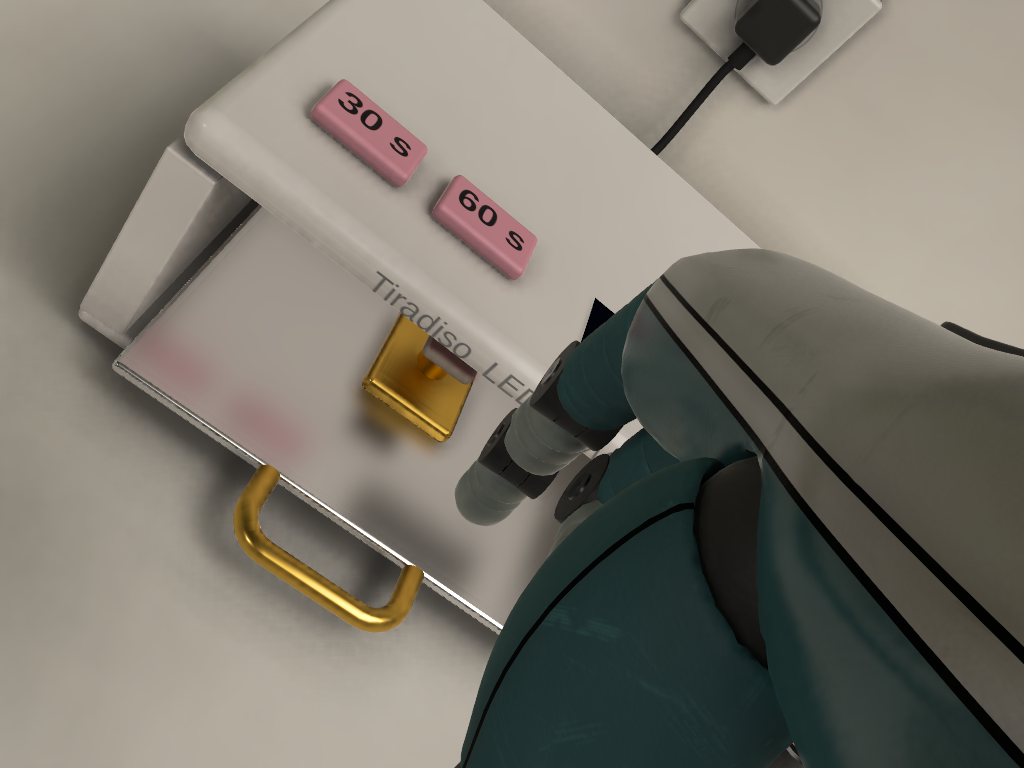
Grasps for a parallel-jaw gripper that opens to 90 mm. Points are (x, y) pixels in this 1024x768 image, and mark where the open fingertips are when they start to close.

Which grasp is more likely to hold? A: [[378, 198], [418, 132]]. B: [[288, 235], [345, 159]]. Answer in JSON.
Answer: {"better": "A", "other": "misses"}

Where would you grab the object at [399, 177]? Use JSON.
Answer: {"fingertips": [[325, 186], [416, 107]]}

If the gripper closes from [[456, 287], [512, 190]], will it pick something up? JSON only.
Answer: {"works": true}

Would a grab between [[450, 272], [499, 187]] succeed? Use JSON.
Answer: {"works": true}

